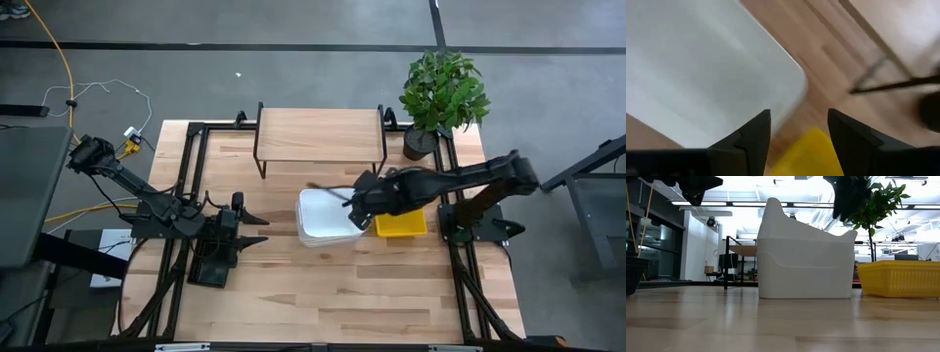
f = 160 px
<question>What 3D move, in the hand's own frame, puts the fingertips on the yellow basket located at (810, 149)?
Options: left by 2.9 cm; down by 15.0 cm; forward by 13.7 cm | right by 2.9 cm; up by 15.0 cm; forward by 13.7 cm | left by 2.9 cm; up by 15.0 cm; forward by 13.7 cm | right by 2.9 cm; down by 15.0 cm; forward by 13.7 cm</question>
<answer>right by 2.9 cm; down by 15.0 cm; forward by 13.7 cm</answer>
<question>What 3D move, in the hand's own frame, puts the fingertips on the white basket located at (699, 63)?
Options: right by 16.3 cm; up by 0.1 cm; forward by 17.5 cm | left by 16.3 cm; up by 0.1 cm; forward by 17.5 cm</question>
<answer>left by 16.3 cm; up by 0.1 cm; forward by 17.5 cm</answer>
